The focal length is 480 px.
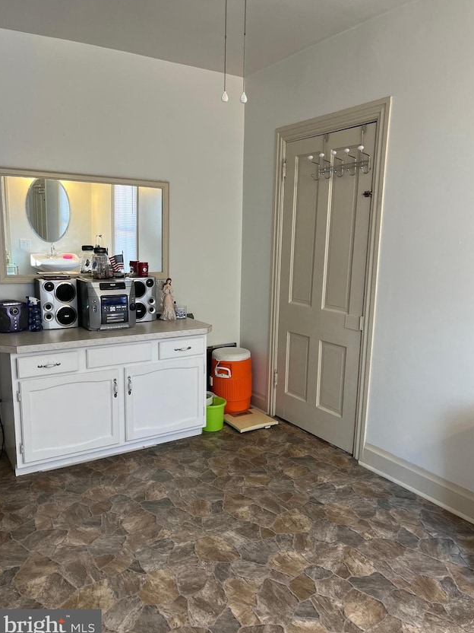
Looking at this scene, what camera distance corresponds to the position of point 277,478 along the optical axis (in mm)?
2925

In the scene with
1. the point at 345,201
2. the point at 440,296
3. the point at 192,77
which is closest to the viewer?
the point at 440,296

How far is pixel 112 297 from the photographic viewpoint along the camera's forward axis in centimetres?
311

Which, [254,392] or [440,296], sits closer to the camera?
[440,296]

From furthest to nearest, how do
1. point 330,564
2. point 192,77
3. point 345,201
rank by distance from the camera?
point 192,77
point 345,201
point 330,564

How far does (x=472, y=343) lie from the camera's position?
2431 mm

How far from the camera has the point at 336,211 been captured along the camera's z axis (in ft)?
10.4

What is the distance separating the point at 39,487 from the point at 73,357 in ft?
2.48

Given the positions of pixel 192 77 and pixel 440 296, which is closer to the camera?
pixel 440 296

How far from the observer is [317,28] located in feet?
9.66

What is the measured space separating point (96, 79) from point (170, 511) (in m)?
2.81

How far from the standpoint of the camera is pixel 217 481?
287 centimetres

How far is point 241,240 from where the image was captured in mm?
4090

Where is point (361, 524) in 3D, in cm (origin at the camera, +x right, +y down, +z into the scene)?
(64, 107, 246)

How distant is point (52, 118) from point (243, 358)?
2176 mm

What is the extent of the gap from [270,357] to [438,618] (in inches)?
88.1

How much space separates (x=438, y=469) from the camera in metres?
2.64

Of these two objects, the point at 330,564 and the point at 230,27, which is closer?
the point at 330,564

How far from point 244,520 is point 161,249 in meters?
2.06

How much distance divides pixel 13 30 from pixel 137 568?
315cm

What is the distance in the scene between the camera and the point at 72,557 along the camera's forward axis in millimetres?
2181

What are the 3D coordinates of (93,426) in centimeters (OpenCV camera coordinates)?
(-90, 69, 301)

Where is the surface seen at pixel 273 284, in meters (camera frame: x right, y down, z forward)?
(0.29, -0.25, 3.76)
